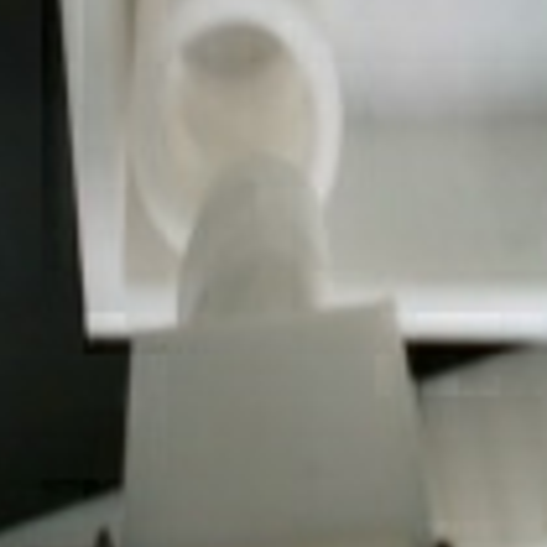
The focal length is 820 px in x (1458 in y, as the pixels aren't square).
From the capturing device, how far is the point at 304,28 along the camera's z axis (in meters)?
0.119

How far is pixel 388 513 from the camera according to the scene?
74 millimetres

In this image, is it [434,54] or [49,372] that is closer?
[434,54]

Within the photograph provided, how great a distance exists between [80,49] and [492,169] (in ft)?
0.258

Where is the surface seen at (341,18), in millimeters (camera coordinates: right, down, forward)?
(12, -26, 151)

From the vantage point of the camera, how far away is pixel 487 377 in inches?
7.64

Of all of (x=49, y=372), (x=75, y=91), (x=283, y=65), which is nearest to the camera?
(x=75, y=91)

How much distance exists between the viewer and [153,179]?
0.129 m

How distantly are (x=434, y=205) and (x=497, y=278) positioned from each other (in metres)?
0.013

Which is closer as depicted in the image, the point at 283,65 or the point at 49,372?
the point at 283,65

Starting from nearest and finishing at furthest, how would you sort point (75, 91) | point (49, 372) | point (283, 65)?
1. point (75, 91)
2. point (283, 65)
3. point (49, 372)

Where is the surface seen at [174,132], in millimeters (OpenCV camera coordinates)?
(-16, -13, 135)

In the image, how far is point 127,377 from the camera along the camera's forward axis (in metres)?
0.194

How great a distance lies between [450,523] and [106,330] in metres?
0.083

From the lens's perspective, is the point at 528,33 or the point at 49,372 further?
the point at 49,372

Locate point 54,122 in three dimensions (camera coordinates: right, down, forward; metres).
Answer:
(-0.044, -0.017, 0.162)

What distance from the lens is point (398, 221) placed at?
14.8 centimetres

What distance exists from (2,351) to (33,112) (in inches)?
1.66

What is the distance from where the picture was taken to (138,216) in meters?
0.139

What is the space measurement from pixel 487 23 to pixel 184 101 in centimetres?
5.7

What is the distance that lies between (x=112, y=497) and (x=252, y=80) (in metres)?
0.089

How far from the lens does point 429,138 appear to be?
0.158 metres

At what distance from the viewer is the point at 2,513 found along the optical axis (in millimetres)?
212
